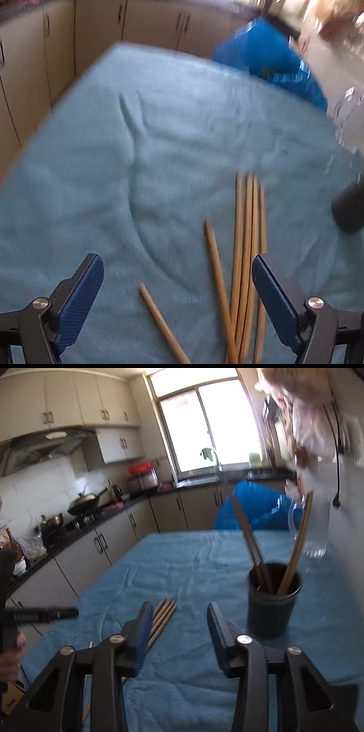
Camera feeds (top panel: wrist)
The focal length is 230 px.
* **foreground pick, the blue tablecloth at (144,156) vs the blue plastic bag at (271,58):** The blue tablecloth
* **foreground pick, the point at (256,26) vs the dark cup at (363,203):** The dark cup at (363,203)
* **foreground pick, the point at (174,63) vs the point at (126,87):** The point at (126,87)
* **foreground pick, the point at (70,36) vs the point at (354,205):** The point at (354,205)
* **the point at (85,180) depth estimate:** 23.6 cm
